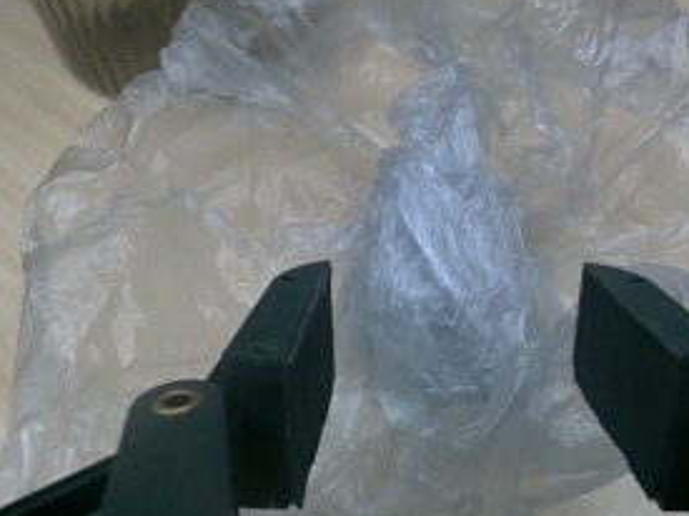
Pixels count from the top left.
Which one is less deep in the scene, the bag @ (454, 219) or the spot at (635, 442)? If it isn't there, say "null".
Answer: spot at (635, 442)
